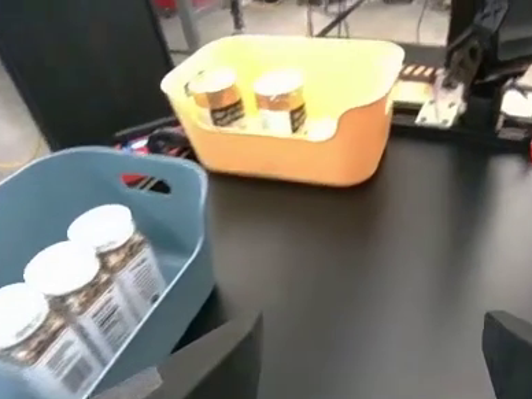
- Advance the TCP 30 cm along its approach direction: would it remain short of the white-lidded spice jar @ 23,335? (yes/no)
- No.
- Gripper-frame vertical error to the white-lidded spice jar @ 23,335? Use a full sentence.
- The up/down offset of the white-lidded spice jar @ 23,335 from the tool axis, in the gripper frame, is 9.7 cm down.
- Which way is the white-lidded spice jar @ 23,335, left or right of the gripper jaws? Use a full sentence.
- In the photo, the white-lidded spice jar @ 23,335 is found to the left of the gripper.
